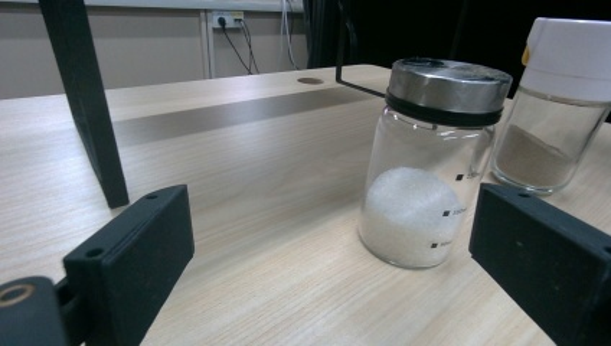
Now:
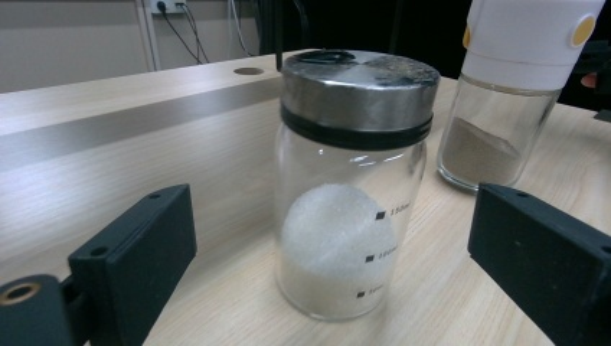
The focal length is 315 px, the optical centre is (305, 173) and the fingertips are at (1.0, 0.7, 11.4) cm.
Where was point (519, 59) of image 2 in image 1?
[576, 74]
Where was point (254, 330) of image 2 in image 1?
[346, 268]
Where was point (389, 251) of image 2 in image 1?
[461, 211]
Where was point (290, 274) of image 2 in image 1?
[375, 226]
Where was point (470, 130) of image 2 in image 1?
[525, 136]
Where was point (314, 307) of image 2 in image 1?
[394, 255]
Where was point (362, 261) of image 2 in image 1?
[435, 215]
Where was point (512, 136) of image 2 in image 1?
[564, 142]
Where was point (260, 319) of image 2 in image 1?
[350, 261]
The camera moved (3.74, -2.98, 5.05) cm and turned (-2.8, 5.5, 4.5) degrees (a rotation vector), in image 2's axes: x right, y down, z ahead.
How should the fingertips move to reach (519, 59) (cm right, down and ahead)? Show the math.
Same point in image 1: (576, 74)
Lens distortion: small
Corrected for the turn = (576, 74) rotated by (2.8, -5.5, -4.5) degrees = (523, 46)
Disparity in y = 46 - 59 = -13 px
Pixels from centre = 46 - 173 = -127 px
Depth = (focal length · move down - pixels from centre · move ahead) / disparity = (315 · (-2.98) - (-127) · 5.05) / (-13) = (-938.7 - (-641.35)) / (-13) = -297.35 / (-13) = 22.9 cm
Right of the camera ≈ 15.8 cm
Down from the camera ≈ -8.4 cm
Offset = (right, down, depth) - fingertips = (15.8, -8.4, 22.9) - (1.0, 0.7, 11.4) = (14.8, -9.1, 11.5) cm
Is that point where the fingertips would close? no
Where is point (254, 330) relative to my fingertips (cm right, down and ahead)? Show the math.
Same point in image 1: (346, 268)
Lens distortion: small
Corrected for the turn = (346, 268) rotated by (2.8, -5.5, -4.5) degrees = (322, 248)
Disparity in y = 248 - 330 = -82 px
Pixels from centre = 248 - 173 = 75 px
Depth = (focal length · move down - pixels from centre · move ahead) / disparity = (315 · (-2.98) - 75 · 5.05) / (-82) = (-938.7 - 378.75) / (-82) = -1317.45 / (-82) = 16.1 cm
Right of the camera = (x - centre x) · depth / focal length = (254 - 305) · 16.1 / 315 = -2.6 cm
Down from the camera = (y - centre y) · depth / focal length = (330 - 173) · 16.1 / 315 = 8.0 cm
Offset = (right, down, depth) - fingertips = (-2.6, 8.0, 16.1) - (1.0, 0.7, 11.4) = (-3.6, 7.3, 4.7) cm
Is that point where the fingertips would close? no
